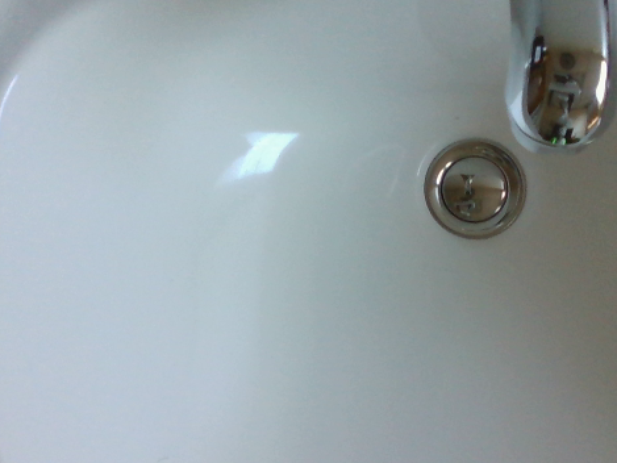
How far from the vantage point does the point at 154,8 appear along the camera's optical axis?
31.5cm

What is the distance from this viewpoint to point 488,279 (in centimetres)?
38.3

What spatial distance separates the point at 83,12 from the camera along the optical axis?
0.32m

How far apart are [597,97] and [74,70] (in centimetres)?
19.6

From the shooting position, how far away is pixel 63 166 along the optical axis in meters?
0.32

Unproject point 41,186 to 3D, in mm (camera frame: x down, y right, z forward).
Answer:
(-18, -103, 317)

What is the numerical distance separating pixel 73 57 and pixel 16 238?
7.3 centimetres

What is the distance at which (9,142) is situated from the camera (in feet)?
1.03

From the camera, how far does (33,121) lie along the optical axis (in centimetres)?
31.6

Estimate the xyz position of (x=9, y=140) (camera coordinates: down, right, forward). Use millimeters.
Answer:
(-35, -114, 316)

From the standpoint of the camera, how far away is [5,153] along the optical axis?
315mm

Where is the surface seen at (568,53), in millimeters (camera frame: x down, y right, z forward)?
(-52, 77, 234)

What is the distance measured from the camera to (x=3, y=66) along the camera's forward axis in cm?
31.5

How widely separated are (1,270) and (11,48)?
3.36 inches

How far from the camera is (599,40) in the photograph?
23.3cm

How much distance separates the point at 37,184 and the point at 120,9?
2.95 inches

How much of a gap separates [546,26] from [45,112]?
19.1 centimetres

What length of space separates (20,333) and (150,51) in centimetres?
11.9
